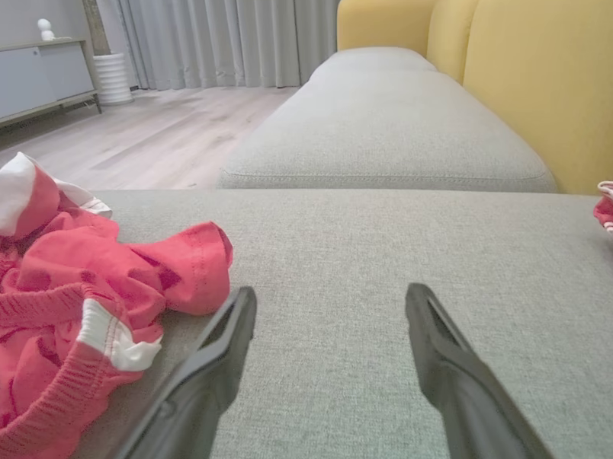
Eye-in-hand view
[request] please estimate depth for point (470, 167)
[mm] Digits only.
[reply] 570
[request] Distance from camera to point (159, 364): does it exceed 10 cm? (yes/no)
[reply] yes
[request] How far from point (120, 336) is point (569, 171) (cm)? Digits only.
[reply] 65.8
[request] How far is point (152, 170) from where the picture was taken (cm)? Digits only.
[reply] 173.3
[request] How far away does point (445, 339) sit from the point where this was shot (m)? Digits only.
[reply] 0.081
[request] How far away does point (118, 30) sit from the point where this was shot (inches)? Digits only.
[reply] 138.7
